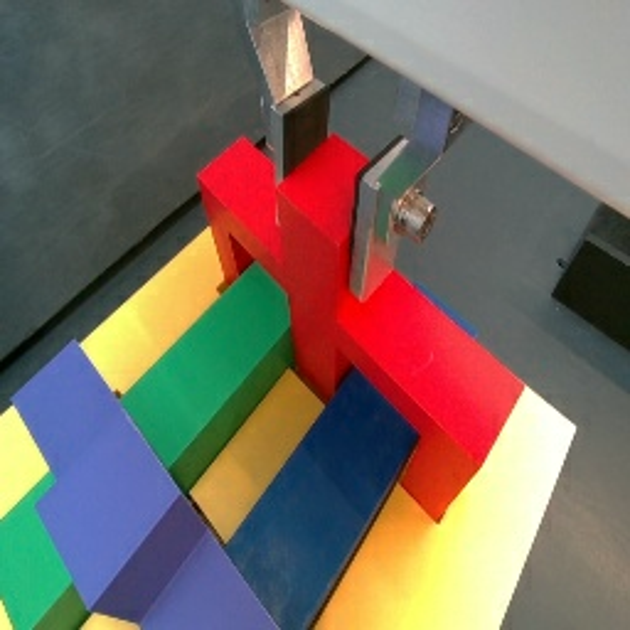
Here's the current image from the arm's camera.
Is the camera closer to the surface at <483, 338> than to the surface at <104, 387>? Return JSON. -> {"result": false}
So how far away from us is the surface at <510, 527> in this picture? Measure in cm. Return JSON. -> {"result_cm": 17.7}
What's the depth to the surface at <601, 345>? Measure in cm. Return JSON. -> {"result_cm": 28.3}
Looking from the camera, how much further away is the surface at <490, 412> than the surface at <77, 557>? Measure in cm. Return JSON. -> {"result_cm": 3.1}
